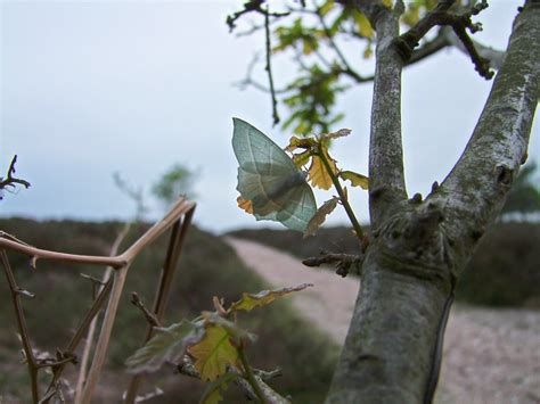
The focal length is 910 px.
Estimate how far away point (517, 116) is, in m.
0.280
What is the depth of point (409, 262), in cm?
22.9
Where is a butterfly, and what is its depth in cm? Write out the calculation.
Pixel: (271, 179)
Endpoints: (232, 118), (304, 230)
Size in pixels = sqrt((304 - 232)^2 + (230 - 118)^2) = 133 px
Physical size ≈ 3.9 cm
Distance from the camera = focal length * physical size / size in pixels = 910 * 3.9 / 133 = 26.7 cm
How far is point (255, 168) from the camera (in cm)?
26.8
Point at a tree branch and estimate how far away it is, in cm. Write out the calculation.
Pixel: (385, 124)
Endpoints: (376, 227), (387, 13)
Size in pixels = sqrt((387 - 376)^2 + (227 - 13)^2) = 214 px
Physical size ≈ 6.4 cm
Distance from the camera = focal length * physical size / size in pixels = 910 * 6.4 / 214 = 27.2 cm
